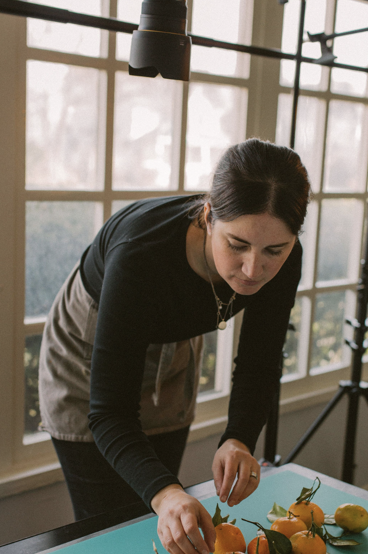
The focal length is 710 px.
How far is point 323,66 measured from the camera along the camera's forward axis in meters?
2.47

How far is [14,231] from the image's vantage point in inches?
79.8

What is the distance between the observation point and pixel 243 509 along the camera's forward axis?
1.44 metres

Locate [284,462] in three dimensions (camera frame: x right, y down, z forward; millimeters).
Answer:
(404, 746, 2824)

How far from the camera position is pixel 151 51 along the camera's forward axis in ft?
4.16

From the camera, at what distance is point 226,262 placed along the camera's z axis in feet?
4.32

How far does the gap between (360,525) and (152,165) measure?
56.4 inches

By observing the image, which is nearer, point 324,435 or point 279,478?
point 279,478

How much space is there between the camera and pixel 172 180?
8.03ft

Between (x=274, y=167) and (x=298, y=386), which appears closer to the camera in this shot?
(x=274, y=167)

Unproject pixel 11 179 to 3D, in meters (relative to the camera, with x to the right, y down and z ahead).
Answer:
(-0.47, -0.27, 1.99)

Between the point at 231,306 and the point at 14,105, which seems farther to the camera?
the point at 14,105

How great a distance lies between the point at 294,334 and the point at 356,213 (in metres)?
0.63

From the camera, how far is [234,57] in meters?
2.59

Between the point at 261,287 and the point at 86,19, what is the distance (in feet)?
2.42

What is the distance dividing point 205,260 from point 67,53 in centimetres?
93

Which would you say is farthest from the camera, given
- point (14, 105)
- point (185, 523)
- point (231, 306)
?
point (14, 105)

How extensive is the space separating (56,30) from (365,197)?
1.67m

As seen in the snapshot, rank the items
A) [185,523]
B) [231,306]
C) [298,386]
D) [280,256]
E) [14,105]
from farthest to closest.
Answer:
[298,386] → [14,105] → [231,306] → [280,256] → [185,523]

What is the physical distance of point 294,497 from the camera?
59.6 inches

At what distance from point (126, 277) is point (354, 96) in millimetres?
2048

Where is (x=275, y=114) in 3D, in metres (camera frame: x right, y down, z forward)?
(0.34, -0.60, 2.69)

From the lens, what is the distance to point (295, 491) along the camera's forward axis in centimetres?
154
